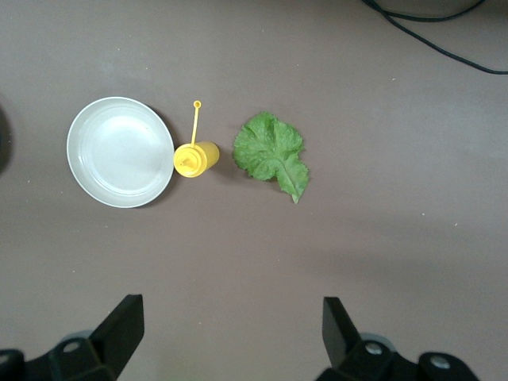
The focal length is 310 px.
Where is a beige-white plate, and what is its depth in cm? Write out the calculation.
Pixel: (120, 153)
Opposite edges: (120, 97), (120, 207)
Apparent span = 207 - 97 = 110 px
True span ≈ 19.8 cm
Distance = focal length × true span / apparent span = 310 × 19.8 / 110 = 55.8 cm
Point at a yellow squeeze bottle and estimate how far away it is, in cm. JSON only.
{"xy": [194, 157], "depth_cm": 41.5}
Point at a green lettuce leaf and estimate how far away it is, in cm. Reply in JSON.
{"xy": [271, 153], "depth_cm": 54.8}
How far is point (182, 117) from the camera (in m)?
0.556
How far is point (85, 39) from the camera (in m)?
0.539
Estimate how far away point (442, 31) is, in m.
0.509
